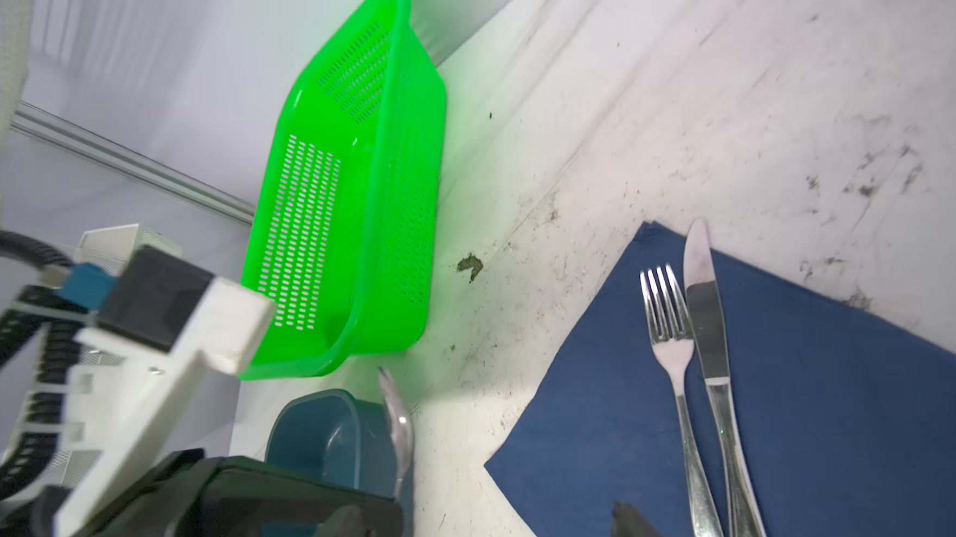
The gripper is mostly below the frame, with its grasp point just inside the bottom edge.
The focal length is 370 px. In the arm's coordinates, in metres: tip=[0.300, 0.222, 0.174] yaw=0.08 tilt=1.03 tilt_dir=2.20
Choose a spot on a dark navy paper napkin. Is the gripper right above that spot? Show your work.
Dark navy paper napkin: at (874, 437)
Where the gripper would land: (656, 486)
Gap right in the picture ~ 0.092 m
Gap up in the picture ~ 0.021 m
Picture right, in the arm's axes = (cos(yaw), sin(yaw)) = (cos(0.08), sin(0.08)) = (0.997, 0.080)
Picture up, in the arm's axes = (-sin(yaw), cos(yaw)) = (-0.080, 0.997)
Move = gap right * picture right + gap up * picture up = 0.092 * (0.997, 0.080) + 0.021 * (-0.080, 0.997) = (0.090, 0.028) m
Target = tip + move = (0.300, 0.222) + (0.090, 0.028) = (0.390, 0.250) m
Distance to move = sqrt(0.090**2 + 0.028**2) = 0.094 m
Lined up (within 0.02 m)? 0.094 >= 0.02, so no
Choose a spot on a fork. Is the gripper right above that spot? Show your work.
Fork: at (665, 317)
Where the gripper would land: (656, 486)
Gap right in the picture ~ 0.020 m
Gap up in the picture ~ 0.089 m
Picture right, in the arm's axes = (cos(yaw), sin(yaw)) = (cos(0.08), sin(0.08)) = (0.997, 0.080)
Picture up, in the arm's axes = (-sin(yaw), cos(yaw)) = (-0.080, 0.997)
Move = gap right * picture right + gap up * picture up = 0.020 * (0.997, 0.080) + 0.089 * (-0.080, 0.997) = (0.013, 0.090) m
Target = tip + move = (0.300, 0.222) + (0.013, 0.090) = (0.313, 0.312) m
Distance to move = sqrt(0.013**2 + 0.090**2) = 0.091 m
Lined up (within 0.02 m)? 0.091 >= 0.02, so no
